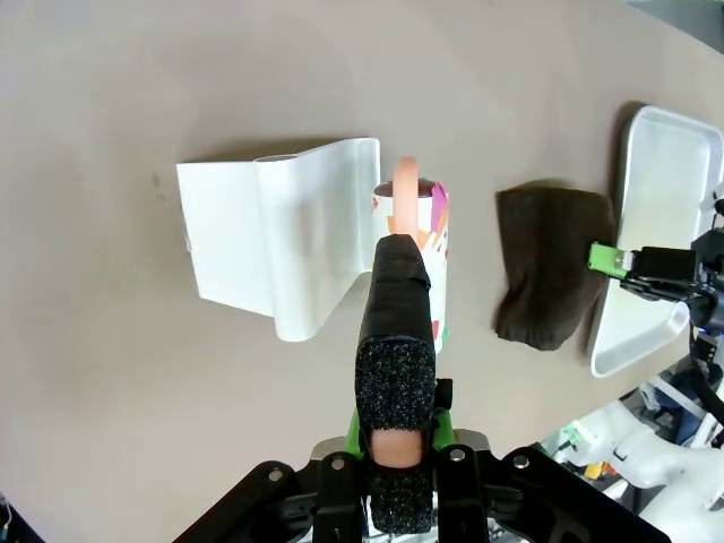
How far back from the lens is the spot at pixel (71,483)?
=> 32 cm
Tell me the distance between the camera and the spot at pixel (517,327).
=> 40 cm
What is the true 3D distance from the spot at pixel (147,417) to the spot at pixel (154,263)?
=> 15 cm
does the spot at pixel (26,201) sit closer to the lens than the spot at pixel (147,417) does
(yes/no)
=> Yes
Work out how far the spot at pixel (451,34) is from the camera's viewpoint.
=> 28 cm
